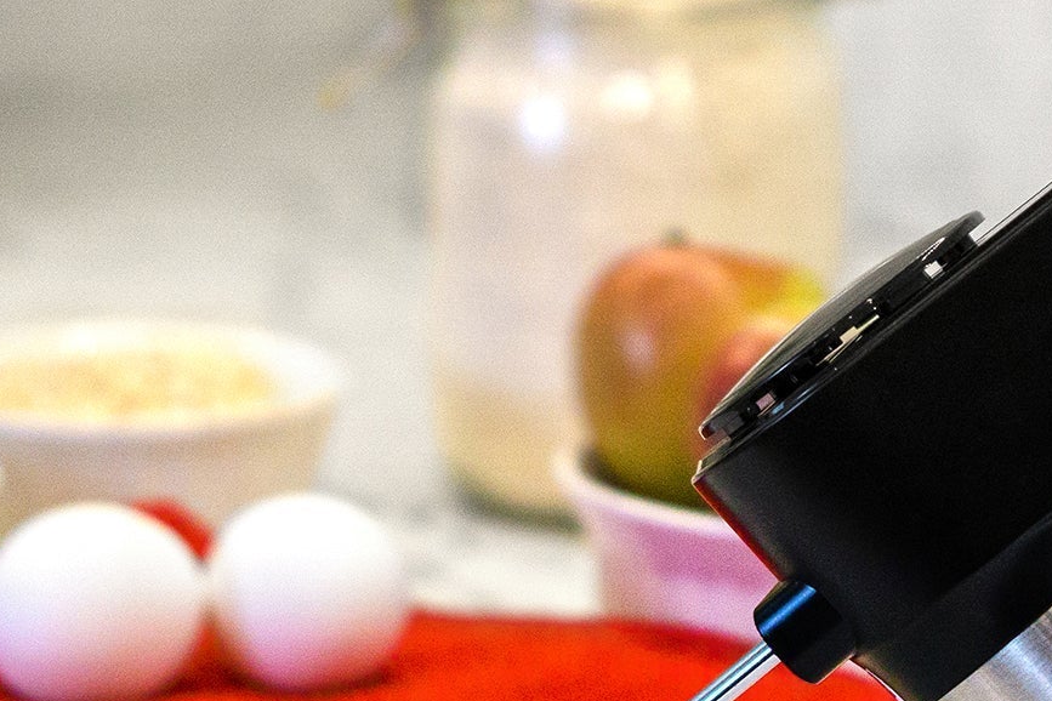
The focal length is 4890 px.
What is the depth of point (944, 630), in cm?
92.6
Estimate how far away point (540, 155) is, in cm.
128.3
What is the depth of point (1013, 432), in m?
0.908
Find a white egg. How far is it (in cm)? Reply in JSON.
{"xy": [87, 604], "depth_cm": 110.0}
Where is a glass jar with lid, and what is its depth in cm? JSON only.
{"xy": [609, 87], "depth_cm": 128.1}
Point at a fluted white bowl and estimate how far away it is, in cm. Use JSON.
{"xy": [146, 444], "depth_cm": 122.7}
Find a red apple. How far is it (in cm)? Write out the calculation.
Location: (672, 352)
Endpoints: (597, 471), (743, 250)
Size in the image = √((743 - 597)² + (471 - 250)²) = 265 px
Physical size ≈ 6.5 cm
Depth = focal length · physical size / size in the image = 4890 · 6.5 / 265 = 119.9 cm
